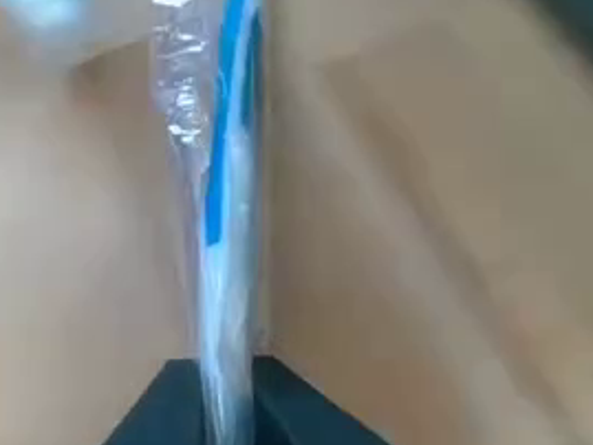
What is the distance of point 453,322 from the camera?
0.120m

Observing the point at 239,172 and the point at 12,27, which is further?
the point at 12,27

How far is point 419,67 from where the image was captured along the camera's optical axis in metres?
0.143

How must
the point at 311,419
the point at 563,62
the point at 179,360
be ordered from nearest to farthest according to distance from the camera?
the point at 311,419
the point at 179,360
the point at 563,62

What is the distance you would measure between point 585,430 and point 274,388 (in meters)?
0.051

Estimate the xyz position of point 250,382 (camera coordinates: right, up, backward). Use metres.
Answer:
(-0.006, -0.021, -0.095)

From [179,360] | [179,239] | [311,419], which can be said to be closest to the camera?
[311,419]

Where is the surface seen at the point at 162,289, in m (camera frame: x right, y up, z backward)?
(-0.023, -0.011, -0.118)

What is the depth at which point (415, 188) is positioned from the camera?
0.430 feet

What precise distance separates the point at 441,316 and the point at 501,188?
0.087ft

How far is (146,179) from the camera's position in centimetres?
12.8

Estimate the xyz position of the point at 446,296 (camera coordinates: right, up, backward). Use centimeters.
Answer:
(2.4, -1.2, -12.2)

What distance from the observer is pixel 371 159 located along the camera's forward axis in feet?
0.436

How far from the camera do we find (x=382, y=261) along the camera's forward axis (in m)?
0.124

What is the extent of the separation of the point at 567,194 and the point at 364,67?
42mm

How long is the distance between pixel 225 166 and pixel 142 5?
5.3 centimetres

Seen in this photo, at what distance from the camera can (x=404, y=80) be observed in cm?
14.1

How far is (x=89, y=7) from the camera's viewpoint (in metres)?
0.145

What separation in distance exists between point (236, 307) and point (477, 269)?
43 millimetres

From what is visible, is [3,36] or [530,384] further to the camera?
[3,36]

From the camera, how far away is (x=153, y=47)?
140 mm

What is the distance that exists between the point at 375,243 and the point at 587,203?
36mm

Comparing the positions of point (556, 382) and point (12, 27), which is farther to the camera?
point (12, 27)
